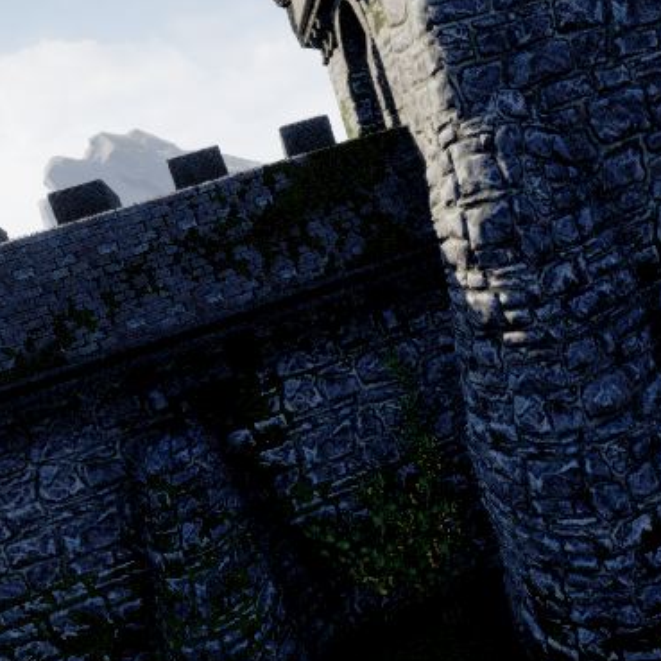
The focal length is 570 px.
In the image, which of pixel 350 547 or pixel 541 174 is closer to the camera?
pixel 541 174

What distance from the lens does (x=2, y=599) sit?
12703 mm

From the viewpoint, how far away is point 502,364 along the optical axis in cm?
932

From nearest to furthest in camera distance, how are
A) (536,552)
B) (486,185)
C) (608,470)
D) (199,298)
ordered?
(486,185)
(608,470)
(536,552)
(199,298)

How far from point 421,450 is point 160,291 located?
647 cm

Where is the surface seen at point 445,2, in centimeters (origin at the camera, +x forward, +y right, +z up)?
(801, 174, 499)

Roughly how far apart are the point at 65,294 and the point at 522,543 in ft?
30.6

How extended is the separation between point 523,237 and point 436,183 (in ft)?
5.99

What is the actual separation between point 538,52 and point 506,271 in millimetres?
3506

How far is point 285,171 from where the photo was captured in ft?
35.6

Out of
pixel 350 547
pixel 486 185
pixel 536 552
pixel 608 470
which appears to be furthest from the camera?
pixel 350 547

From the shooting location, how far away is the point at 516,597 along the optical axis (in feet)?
40.1

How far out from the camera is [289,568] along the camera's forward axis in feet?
43.0

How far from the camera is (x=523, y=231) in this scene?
8.37 m

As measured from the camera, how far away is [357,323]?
12.1m

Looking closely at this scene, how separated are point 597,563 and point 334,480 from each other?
550cm

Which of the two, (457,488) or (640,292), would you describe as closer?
(640,292)

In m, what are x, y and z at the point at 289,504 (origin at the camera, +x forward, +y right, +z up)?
(13.01, -0.83, -3.61)

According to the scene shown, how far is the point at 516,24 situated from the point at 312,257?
18.2 feet

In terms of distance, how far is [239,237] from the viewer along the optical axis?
11.0 m

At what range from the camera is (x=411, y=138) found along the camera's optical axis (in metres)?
11.0

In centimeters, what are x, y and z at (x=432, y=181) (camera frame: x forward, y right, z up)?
(944, 176, 257)
